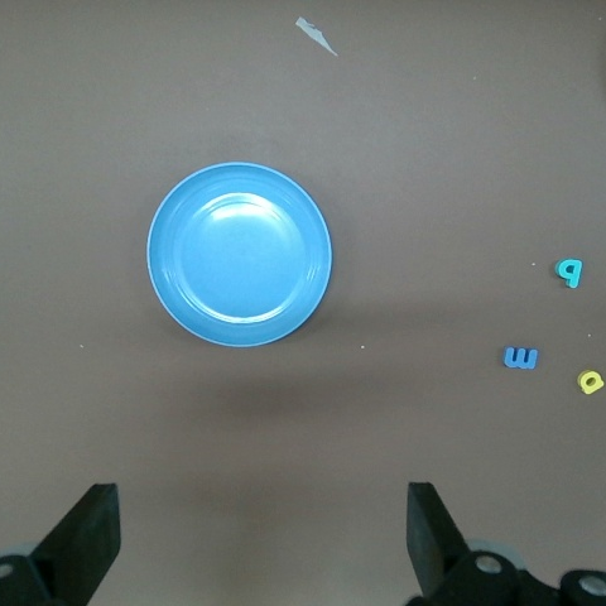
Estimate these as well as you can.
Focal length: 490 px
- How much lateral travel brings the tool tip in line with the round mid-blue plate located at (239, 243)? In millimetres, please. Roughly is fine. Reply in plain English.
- Relative to the jaws, the side-to-side position of the round mid-blue plate located at (239, 243) is 52 millimeters left.
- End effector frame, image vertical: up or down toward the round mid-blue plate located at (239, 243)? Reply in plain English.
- To face the round mid-blue plate located at (239, 243) head-on, the arm should shift in its camera frame up.
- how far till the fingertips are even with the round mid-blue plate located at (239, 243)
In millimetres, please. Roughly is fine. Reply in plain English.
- Ignoring sideways offset, the round mid-blue plate located at (239, 243) is ahead of the fingertips along the approach axis by 386 millimeters.
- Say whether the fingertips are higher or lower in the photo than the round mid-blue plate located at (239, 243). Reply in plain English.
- In the photo, the fingertips appear lower than the round mid-blue plate located at (239, 243).
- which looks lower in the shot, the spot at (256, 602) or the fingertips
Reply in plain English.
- The spot at (256, 602) is lower in the shot.
